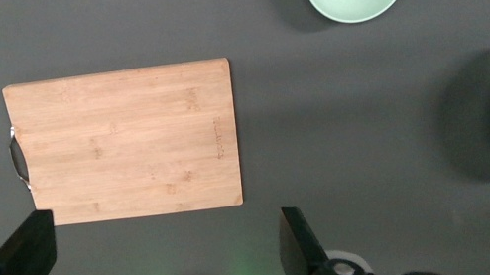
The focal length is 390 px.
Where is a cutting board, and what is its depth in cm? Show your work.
Pixel: (126, 143)
Edge pixels: (24, 157), (235, 131)
Size in pixels = √((235 − 24)² + (157 − 131)²) = 213 px
Physical size ≈ 32.5 cm
Depth = focal length × physical size / size in pixels = 390 × 32.5 / 213 = 59.5 cm
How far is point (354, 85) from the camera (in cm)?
57.0
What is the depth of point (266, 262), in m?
0.660
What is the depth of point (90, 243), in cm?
64.6
